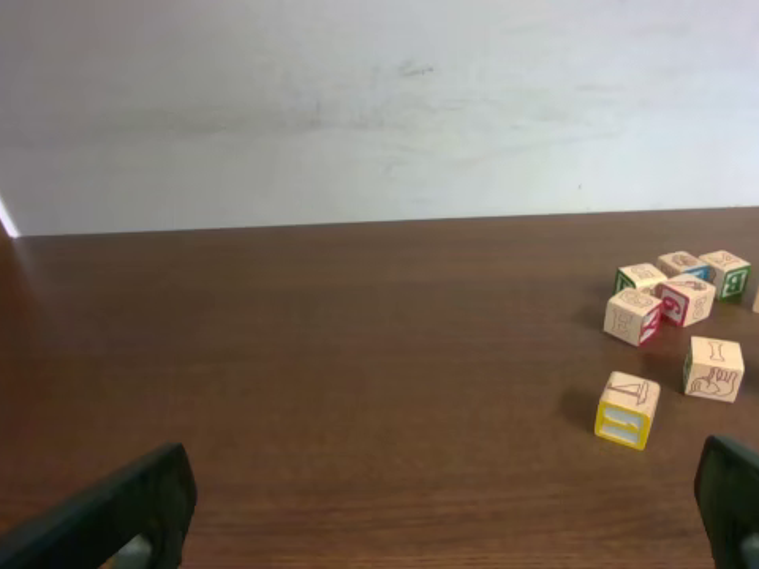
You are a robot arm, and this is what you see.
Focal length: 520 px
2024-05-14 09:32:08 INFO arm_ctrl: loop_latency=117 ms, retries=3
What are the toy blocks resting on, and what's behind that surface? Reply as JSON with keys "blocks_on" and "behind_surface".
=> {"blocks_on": "dark brown wooden surface", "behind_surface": "pale wall"}
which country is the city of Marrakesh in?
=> Morocco
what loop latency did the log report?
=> The log reported a loop latency of 117 ms.
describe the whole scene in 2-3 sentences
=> Several light wooden toy blocks with printed letters and pictures sit on the right side of a dark brown wooden surface. The left and middle of the surface are empty, with a pale wall behind it. Dark gripper fingers show at the bottom left and bottom right corners.
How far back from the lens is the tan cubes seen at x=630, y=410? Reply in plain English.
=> That's 0.303 m.
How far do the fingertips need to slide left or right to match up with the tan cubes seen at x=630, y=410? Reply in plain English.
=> That's 0.108 m right.
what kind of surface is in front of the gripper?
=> It's a dark brown wooden surface, like a tabletop.
